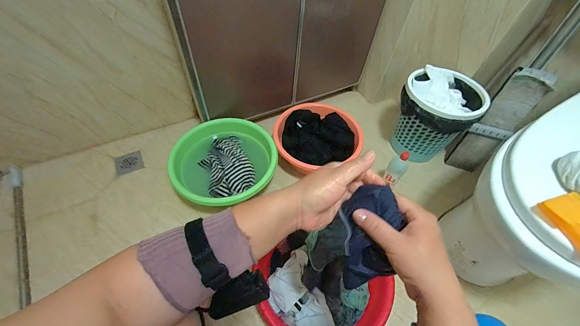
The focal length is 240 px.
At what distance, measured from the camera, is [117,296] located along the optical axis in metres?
0.225

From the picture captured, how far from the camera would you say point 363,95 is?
4.047ft

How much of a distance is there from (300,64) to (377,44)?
1.173ft

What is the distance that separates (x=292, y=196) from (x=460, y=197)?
87.1cm

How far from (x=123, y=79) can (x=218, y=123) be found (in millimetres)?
403

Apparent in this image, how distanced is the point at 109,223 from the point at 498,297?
4.168 ft

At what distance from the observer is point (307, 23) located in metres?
0.868

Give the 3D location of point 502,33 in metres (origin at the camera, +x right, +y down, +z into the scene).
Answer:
(0.670, -0.409, 0.770)

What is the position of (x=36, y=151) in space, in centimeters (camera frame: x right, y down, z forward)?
(-100.1, -4.4, 96.5)

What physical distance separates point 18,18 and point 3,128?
48.2cm

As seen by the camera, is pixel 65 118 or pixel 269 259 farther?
pixel 65 118

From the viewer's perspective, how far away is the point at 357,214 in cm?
30.4

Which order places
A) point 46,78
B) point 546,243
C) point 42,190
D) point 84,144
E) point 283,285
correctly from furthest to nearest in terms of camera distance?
point 84,144
point 42,190
point 46,78
point 283,285
point 546,243

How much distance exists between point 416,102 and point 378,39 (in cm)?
37.4

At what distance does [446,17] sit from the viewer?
0.889m

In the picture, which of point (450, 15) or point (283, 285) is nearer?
point (283, 285)

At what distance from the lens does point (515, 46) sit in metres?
0.849

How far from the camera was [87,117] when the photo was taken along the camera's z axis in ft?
3.113

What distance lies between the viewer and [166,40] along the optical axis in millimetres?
889

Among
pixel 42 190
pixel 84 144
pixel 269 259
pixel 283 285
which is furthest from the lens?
pixel 84 144

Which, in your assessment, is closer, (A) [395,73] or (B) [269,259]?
(B) [269,259]

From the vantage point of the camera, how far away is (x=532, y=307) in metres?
0.713

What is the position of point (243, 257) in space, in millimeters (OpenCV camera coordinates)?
(-53, 108, 278)
